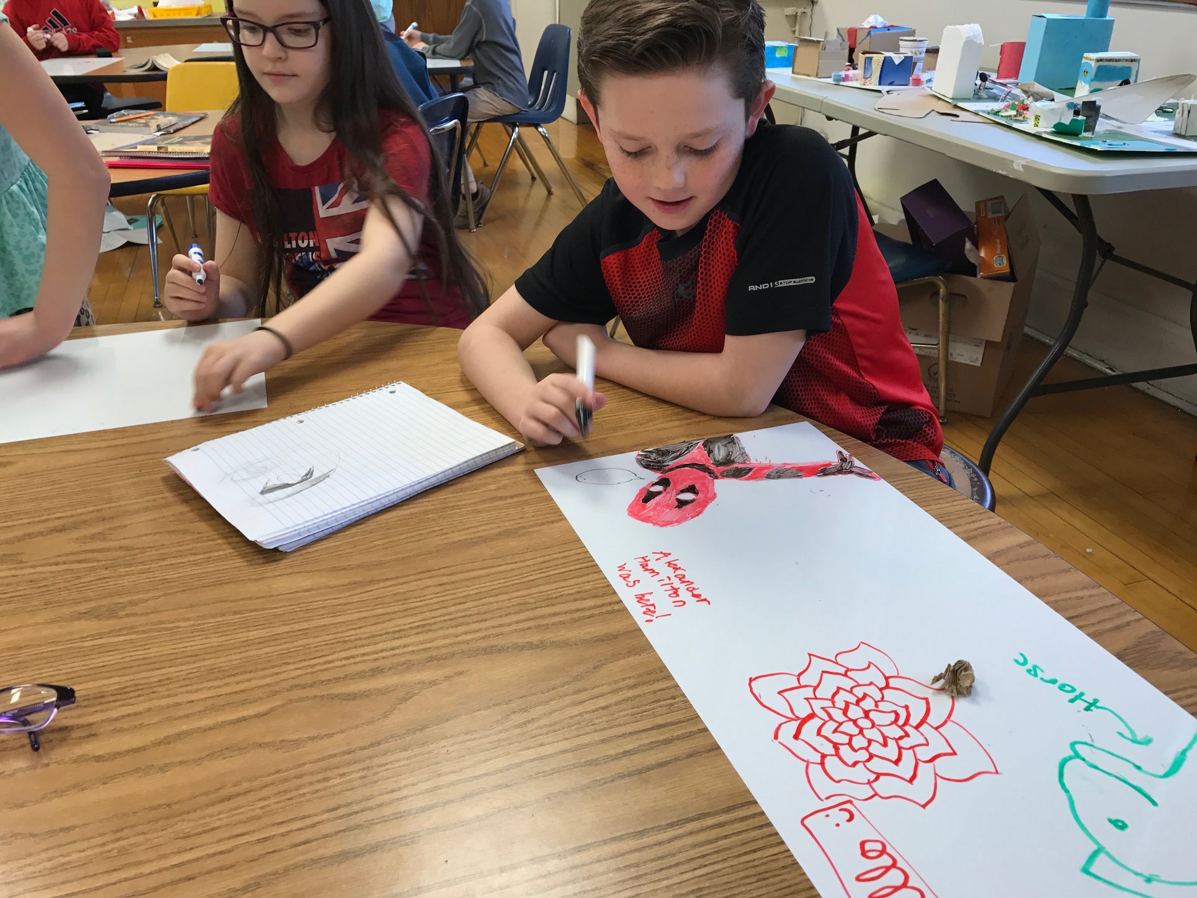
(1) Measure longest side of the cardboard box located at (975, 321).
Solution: 0.40 m
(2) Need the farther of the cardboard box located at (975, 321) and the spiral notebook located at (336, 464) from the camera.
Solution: the cardboard box
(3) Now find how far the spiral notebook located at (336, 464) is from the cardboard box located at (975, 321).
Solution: 1.38 m
